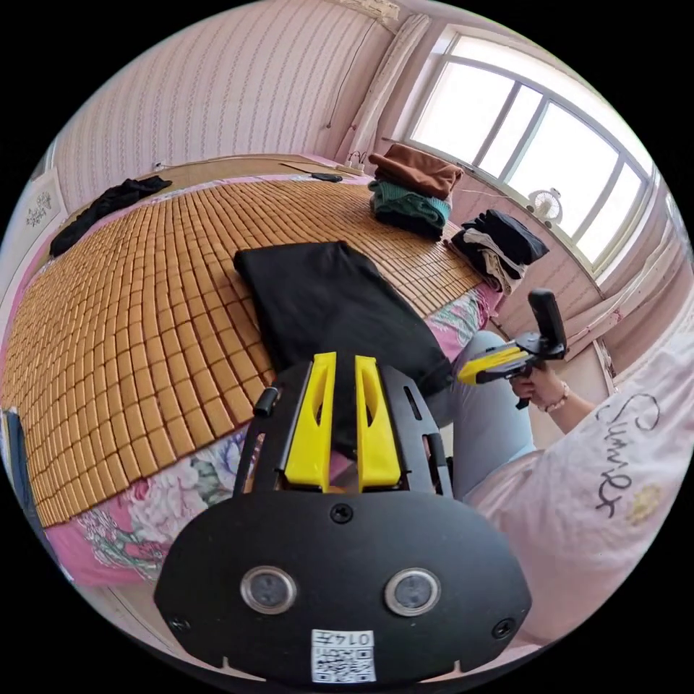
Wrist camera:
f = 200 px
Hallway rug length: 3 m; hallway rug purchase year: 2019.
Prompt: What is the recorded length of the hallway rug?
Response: The recorded length of the hallway rug is 3 m.

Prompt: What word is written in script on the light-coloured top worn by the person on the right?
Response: The word "Summer" is written on the top.

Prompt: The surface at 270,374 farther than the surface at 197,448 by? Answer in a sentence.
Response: The surface at 270,374 is more remote from the camera than the surface at 197,448 by 66 mm.

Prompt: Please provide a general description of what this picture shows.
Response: The picture shows a fisheye view from a gripper with yellow jaws above a bed covered with a tiled brown mat, on which folded clothes and a dark piece of fabric lie, while a person on the right holds another black and yellow gripper near a bright window.

